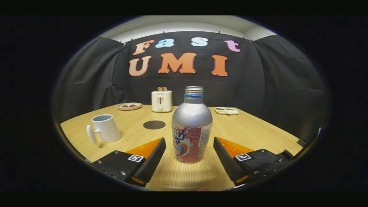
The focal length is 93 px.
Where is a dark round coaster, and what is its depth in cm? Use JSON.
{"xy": [154, 124], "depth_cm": 39.6}
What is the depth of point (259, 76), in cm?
73.1
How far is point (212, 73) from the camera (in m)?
0.827
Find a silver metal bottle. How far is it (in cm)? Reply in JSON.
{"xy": [191, 126], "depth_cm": 13.7}
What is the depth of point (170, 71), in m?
0.863
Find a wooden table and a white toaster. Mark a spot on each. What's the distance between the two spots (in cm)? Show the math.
Wooden table: pixel (253, 132), depth ~ 31.0 cm
White toaster: pixel (161, 100), depth ~ 62.6 cm
Offset across the image ~ 49.3 cm
Depth offset = 62.6 - 31.0 = 31.6 cm
Distance = sqrt(offset across the image**2 + depth offset**2) = sqrt(49.3**2 + 31.6**2) = 58.6 cm
